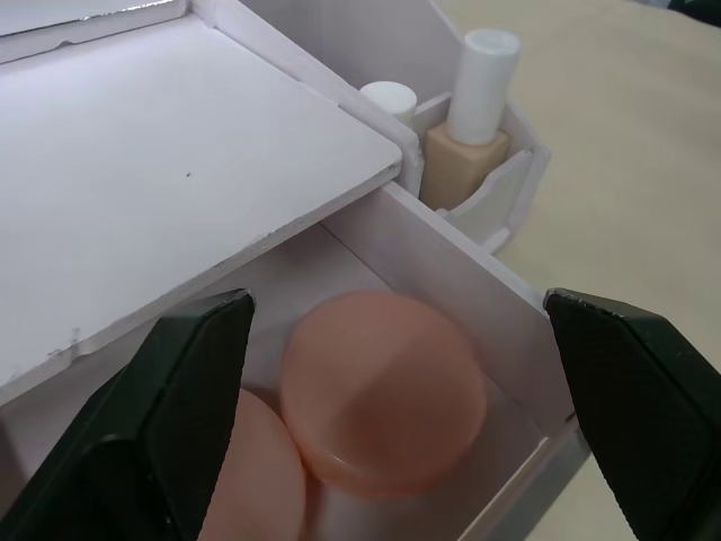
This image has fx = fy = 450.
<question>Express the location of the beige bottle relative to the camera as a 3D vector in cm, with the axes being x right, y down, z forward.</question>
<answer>(5.2, -5.9, 21.9)</answer>
